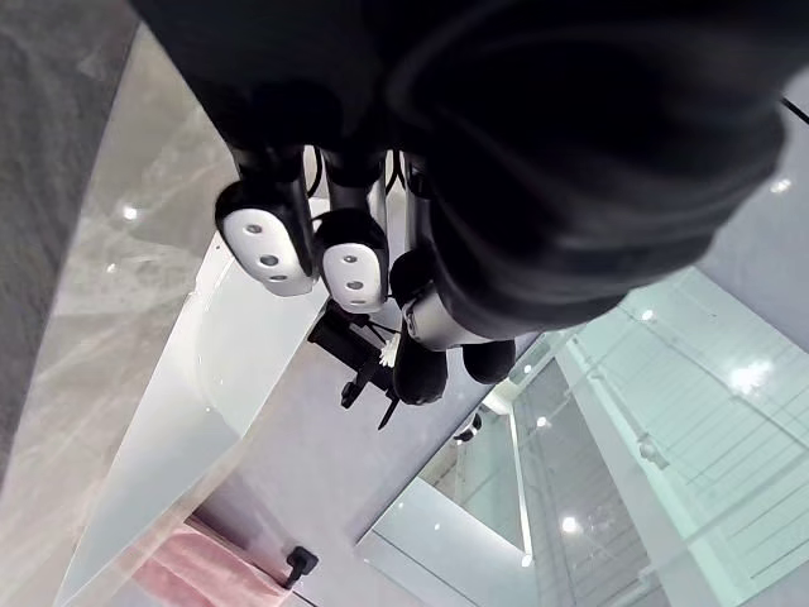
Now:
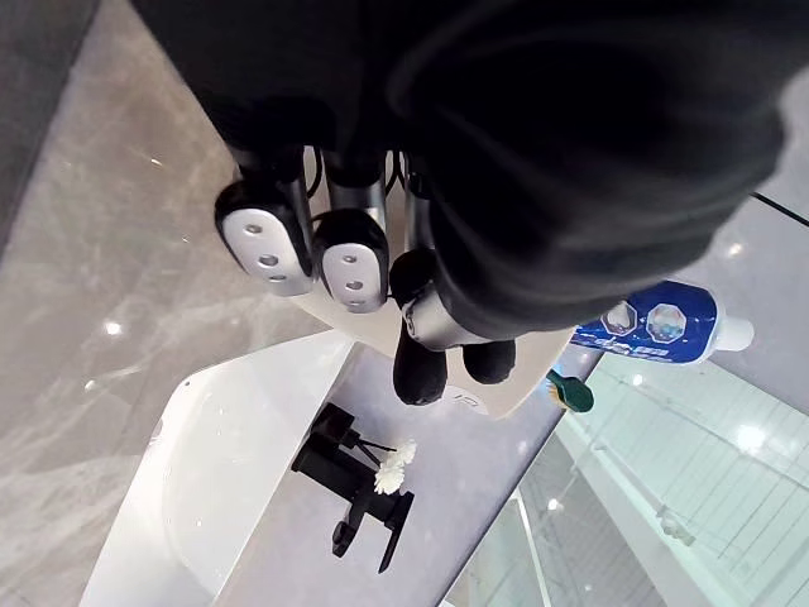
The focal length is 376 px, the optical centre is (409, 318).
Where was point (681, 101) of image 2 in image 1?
on the gripper
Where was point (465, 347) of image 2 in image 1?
on the gripper
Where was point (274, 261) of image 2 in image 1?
on the gripper
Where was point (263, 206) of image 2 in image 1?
on the gripper
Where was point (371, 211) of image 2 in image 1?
on the gripper
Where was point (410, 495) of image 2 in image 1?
hidden
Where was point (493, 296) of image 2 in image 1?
on the gripper
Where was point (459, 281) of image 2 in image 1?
on the gripper
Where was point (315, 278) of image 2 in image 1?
on the gripper
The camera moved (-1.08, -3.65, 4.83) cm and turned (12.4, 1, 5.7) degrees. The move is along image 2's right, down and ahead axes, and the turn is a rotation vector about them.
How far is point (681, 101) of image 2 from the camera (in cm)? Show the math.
Same point in image 1: it moves with the camera, so can't triangulate
Estimated depth ≈ 4.1 cm
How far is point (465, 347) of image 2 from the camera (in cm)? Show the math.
Same point in image 1: it moves with the camera, so can't triangulate
Estimated depth ≈ 12.1 cm
